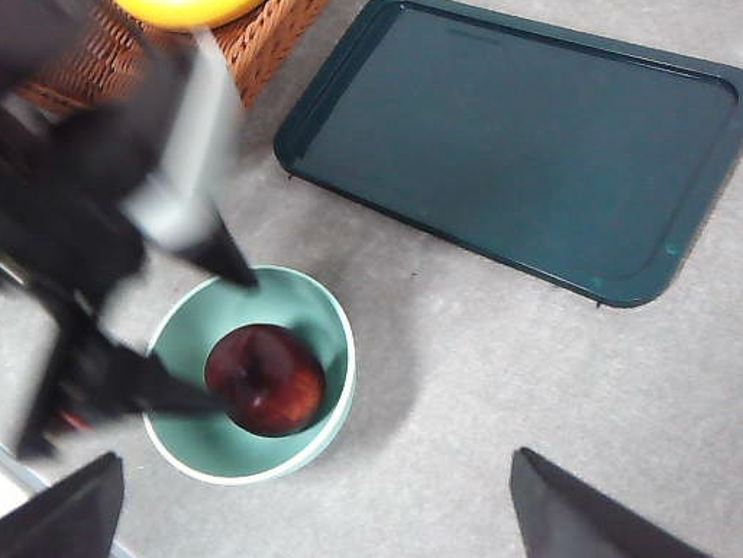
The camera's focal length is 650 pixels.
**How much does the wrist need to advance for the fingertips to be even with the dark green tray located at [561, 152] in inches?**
11.7 inches.

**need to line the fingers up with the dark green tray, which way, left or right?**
Right.

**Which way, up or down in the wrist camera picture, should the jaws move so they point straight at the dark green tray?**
Up.

